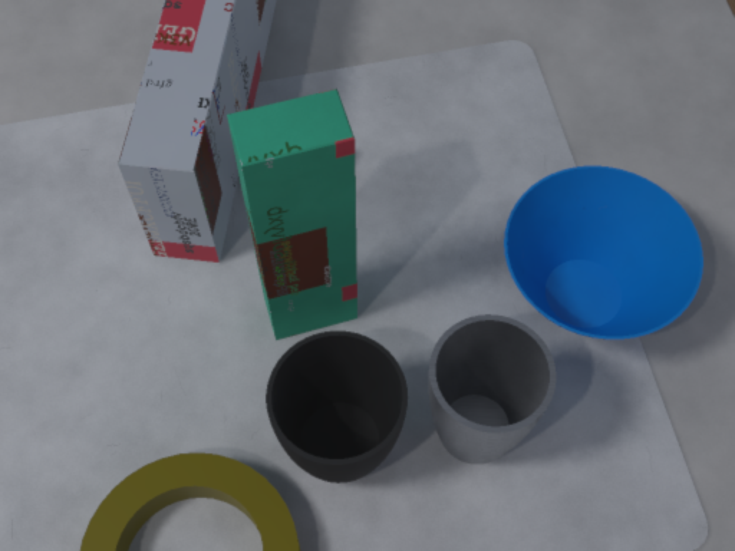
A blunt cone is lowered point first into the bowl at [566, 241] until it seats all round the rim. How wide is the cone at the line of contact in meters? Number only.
0.106
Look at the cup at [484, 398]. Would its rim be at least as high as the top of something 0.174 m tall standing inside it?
no
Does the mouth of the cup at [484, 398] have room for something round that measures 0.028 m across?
yes
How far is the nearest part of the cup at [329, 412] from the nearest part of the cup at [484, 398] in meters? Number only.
0.011
